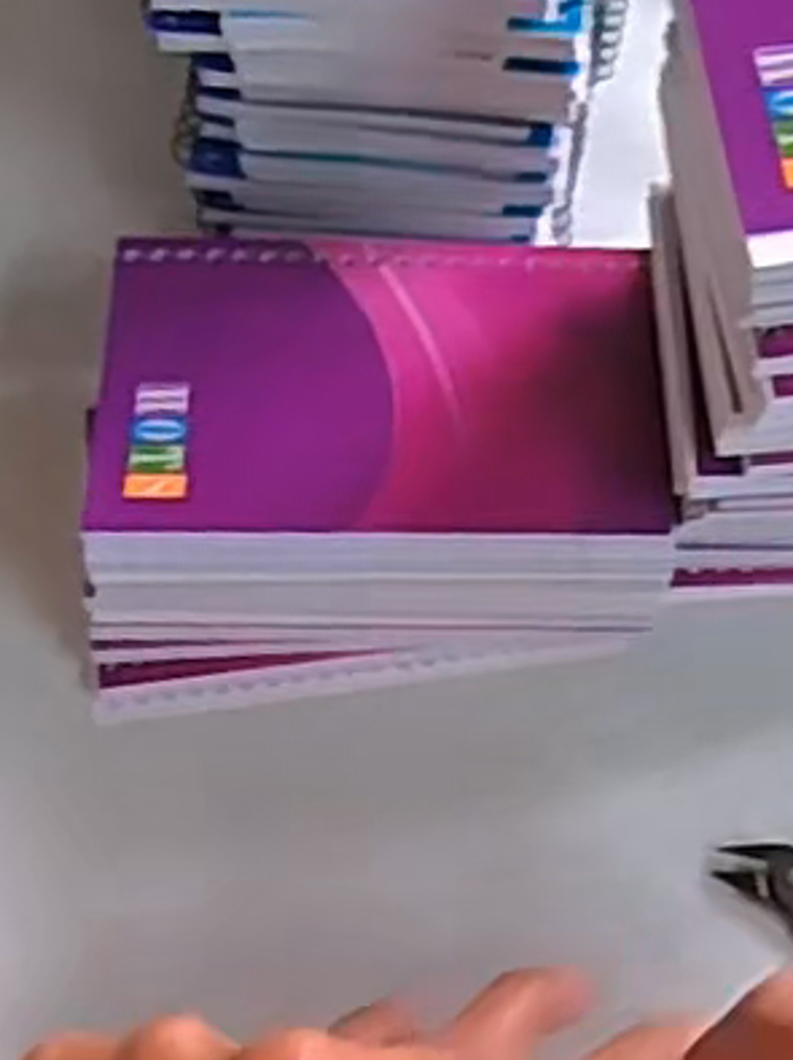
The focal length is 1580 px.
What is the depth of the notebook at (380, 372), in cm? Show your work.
Endpoints: (95, 401), (665, 412)
Physical span ~ 13.1 cm
Span in pixels = sqrt((665 - 95)**2 + (412 - 401)**2) = 570 px
Depth = focal length * physical span / span in pixels = 1580 * 13.1 / 570 = 36.3 cm
